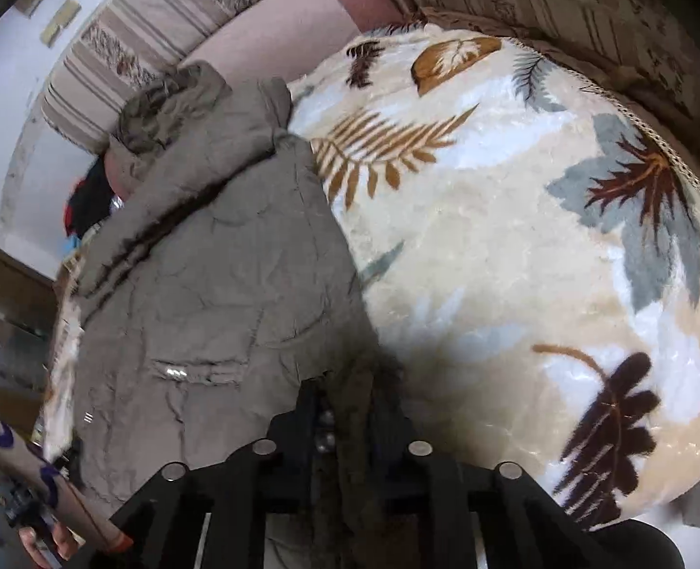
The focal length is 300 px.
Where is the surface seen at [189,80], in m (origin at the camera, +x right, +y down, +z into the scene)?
(-0.295, -0.399, 0.411)

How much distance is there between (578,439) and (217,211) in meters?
0.302

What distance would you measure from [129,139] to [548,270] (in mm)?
682

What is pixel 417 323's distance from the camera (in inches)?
5.51

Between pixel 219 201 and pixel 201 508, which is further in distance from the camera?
pixel 219 201

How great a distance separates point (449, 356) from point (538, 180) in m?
0.116

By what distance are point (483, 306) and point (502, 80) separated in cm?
22.8

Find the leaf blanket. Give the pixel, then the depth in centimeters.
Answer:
[512,219], 14.0 centimeters

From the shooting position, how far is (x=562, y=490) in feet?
0.250

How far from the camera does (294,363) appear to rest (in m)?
0.133

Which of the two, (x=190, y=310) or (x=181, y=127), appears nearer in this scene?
(x=190, y=310)

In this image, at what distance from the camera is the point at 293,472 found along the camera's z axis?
2.56 inches

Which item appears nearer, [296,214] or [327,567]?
[327,567]

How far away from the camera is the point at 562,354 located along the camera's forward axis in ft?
0.326

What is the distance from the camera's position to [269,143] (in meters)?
0.251

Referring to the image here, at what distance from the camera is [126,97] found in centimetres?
44.8

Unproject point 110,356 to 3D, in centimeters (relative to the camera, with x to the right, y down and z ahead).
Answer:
(-27.2, 7.5, 25.3)

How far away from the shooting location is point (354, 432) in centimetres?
10.2
